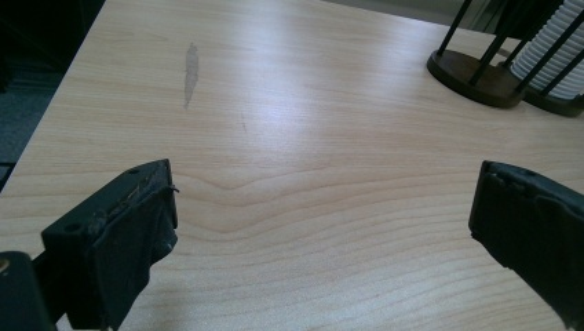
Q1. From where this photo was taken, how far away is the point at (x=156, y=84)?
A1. Its depth is about 0.201 m.

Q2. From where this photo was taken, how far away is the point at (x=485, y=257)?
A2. Its depth is about 0.159 m.

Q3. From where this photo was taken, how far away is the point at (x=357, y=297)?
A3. Its depth is about 0.127 m.

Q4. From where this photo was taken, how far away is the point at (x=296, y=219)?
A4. Its depth is about 0.149 m.

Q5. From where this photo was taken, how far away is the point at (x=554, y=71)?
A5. Its depth is about 0.324 m.

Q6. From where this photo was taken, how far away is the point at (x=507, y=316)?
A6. Its depth is about 0.137 m.

